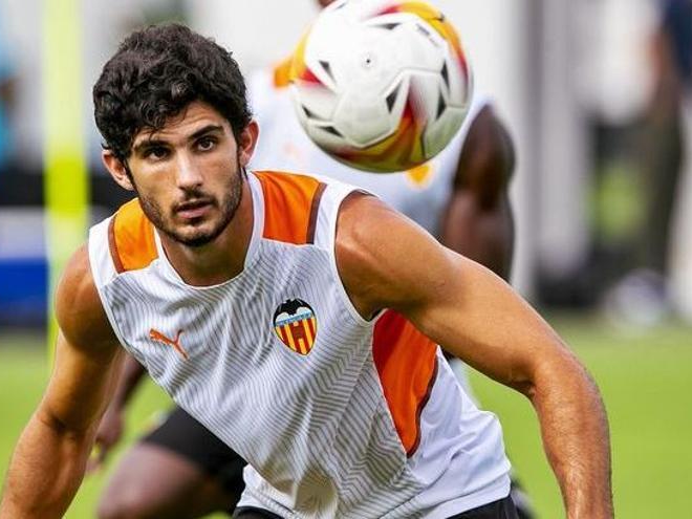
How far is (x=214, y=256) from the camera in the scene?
376 inches

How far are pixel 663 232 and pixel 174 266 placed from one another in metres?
25.8

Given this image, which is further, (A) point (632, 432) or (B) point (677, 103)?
(B) point (677, 103)

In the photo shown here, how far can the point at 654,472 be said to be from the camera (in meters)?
21.3

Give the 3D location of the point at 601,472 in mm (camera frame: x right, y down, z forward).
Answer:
(550, 458, 8919)

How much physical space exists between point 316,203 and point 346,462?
2.86 ft

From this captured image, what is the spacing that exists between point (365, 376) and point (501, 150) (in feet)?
10.3

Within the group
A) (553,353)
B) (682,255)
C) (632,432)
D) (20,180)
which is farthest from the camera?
(682,255)

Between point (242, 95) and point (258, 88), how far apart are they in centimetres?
344

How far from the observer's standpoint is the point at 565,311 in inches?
1383

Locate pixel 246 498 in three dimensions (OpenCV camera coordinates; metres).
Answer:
(-0.26, 0.62, 10.83)

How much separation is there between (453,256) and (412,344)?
79cm

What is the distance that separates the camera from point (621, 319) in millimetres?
34467

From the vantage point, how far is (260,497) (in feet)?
35.1

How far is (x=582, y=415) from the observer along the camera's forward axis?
8.99 m

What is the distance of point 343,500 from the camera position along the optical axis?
10222 mm

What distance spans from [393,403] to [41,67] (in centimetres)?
3437

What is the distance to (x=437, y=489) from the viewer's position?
33.2 ft

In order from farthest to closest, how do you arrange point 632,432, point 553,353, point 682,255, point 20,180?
1. point 682,255
2. point 20,180
3. point 632,432
4. point 553,353

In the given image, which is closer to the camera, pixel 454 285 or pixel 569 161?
pixel 454 285

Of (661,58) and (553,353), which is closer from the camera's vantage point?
(553,353)

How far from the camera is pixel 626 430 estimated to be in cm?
2400

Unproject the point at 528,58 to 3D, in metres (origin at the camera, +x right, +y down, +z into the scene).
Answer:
(1.59, -1.75, 35.92)
